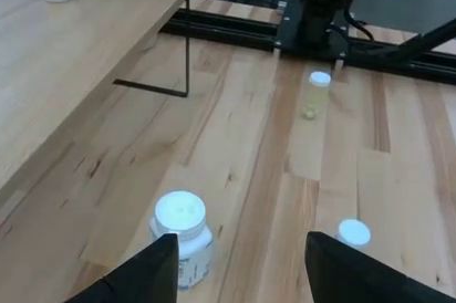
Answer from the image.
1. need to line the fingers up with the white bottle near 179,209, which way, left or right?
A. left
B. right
A.
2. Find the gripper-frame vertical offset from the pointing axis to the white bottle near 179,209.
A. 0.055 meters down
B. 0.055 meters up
A.
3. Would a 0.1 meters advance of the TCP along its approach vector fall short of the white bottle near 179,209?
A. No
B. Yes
B.
